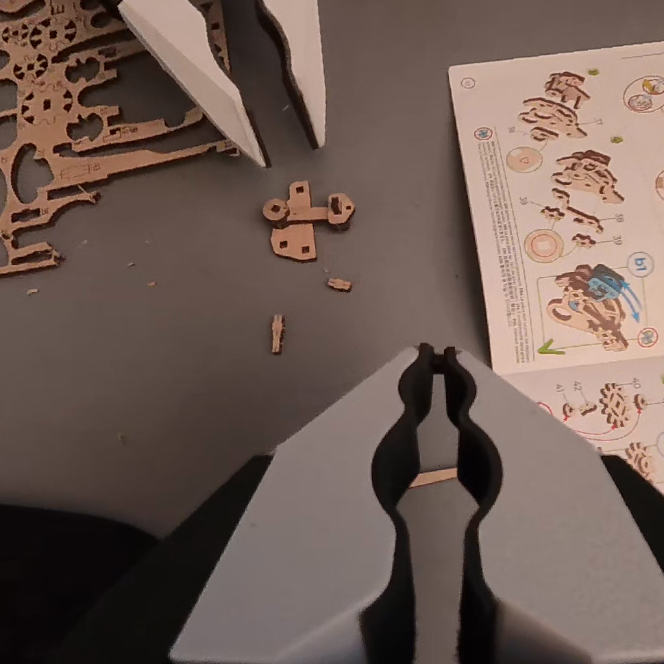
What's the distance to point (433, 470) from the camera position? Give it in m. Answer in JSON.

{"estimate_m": 0.197}

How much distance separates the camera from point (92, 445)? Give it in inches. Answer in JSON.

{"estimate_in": 9.2}

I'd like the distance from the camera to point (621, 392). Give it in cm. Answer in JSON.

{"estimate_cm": 18.8}

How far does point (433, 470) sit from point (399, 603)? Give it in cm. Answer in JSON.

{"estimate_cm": 13.2}

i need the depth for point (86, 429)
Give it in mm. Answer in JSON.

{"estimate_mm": 236}

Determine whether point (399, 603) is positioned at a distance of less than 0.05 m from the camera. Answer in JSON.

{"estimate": false}

